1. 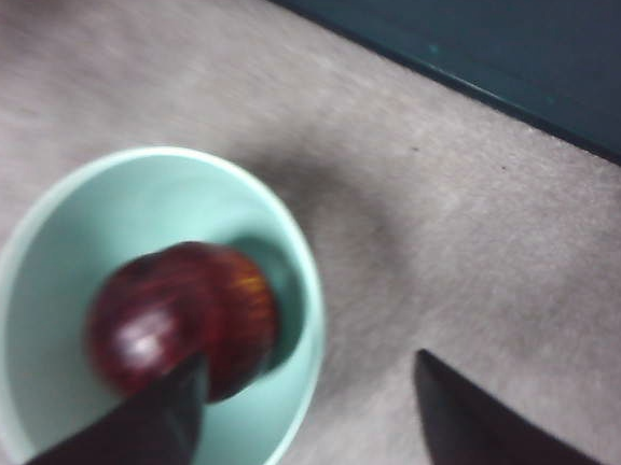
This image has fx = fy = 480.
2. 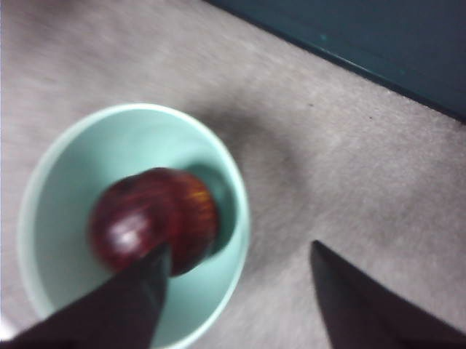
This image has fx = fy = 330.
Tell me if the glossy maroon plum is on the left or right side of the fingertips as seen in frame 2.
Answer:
left
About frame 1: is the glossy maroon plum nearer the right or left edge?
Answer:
left
